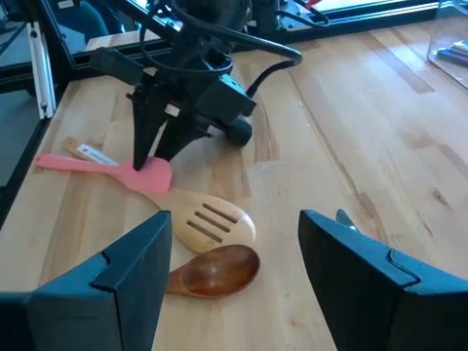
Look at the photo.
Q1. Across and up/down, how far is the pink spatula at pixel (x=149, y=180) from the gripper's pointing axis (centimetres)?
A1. 8.1 cm to the left / 7.7 cm down.

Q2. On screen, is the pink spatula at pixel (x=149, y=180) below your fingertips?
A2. Nope.

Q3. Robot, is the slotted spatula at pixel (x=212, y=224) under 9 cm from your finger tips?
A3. Nope.

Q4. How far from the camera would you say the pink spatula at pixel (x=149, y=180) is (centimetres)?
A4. Around 35.4 cm.

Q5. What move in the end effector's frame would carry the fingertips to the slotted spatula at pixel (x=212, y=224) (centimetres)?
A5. 1.1 cm to the left / 9.6 cm down / 16.9 cm forward.

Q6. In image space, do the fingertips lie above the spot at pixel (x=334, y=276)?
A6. Yep.

